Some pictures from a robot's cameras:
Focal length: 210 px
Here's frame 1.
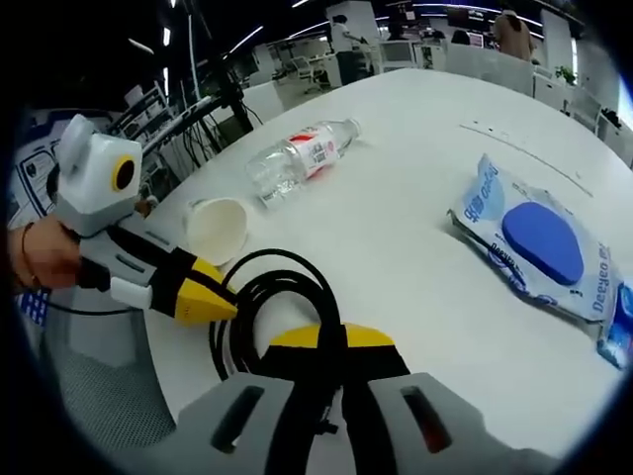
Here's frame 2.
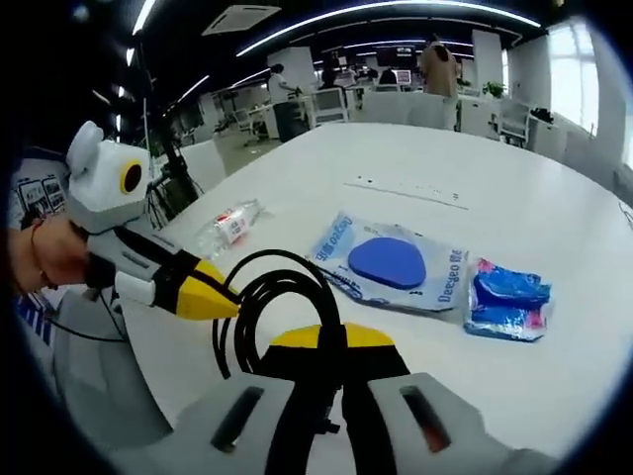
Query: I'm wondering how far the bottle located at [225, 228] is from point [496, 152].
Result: approximately 33.6in
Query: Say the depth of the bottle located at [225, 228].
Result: approximately 13.7in
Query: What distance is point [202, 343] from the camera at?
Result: approximately 8.8in
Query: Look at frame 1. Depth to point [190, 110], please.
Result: approximately 13.3in
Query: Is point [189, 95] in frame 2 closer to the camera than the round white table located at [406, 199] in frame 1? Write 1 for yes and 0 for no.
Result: 0
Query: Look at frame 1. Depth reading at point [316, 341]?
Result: approximately 3.3in
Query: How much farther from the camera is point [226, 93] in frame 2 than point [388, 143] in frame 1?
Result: 144.8in
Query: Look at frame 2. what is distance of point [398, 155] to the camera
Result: approximately 22.3in
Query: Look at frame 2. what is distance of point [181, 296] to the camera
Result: approximately 4.3in
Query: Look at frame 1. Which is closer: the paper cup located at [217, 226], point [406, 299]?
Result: point [406, 299]
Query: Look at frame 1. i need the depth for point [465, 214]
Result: approximately 6.0in
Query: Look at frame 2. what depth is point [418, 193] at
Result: approximately 15.8in
